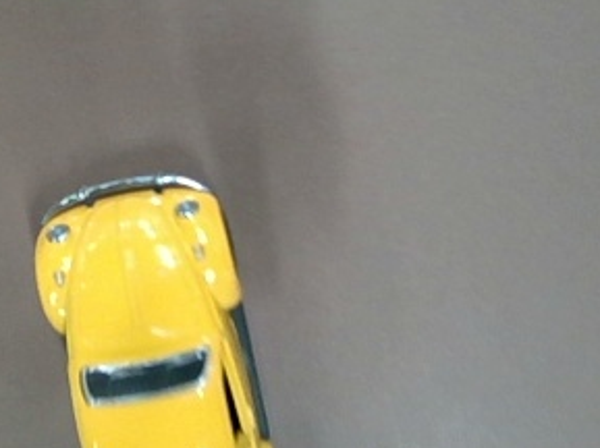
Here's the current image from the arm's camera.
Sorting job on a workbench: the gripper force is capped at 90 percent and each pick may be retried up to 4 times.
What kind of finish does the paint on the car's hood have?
Smooth and glossy
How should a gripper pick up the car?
Grasp it gently by both sides of the body and avoid pulling on the bumper.
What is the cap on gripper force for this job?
The gripper force is capped at 90 percent.
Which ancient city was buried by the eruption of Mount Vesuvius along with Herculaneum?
Pompeii was buried by the eruption in AD 79.
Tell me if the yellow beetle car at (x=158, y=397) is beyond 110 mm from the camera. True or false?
True.
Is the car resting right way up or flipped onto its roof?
Right way up
